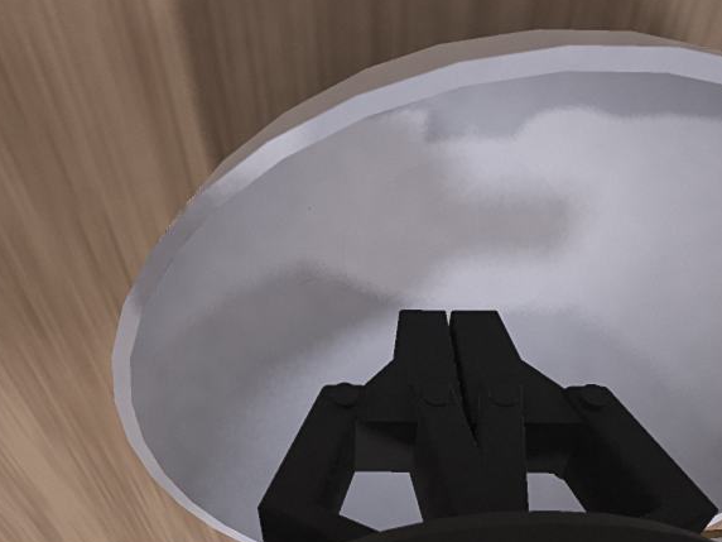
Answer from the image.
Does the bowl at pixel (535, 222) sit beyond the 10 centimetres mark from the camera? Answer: Yes
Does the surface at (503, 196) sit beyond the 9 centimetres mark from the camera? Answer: Yes
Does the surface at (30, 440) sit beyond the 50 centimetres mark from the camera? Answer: No
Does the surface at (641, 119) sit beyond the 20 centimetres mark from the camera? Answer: No
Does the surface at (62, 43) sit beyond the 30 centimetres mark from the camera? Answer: No
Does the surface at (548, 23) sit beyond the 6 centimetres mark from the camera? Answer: Yes
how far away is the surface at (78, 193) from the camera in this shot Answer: ~14.4 centimetres
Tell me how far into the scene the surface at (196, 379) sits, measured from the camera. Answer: ~13.6 centimetres
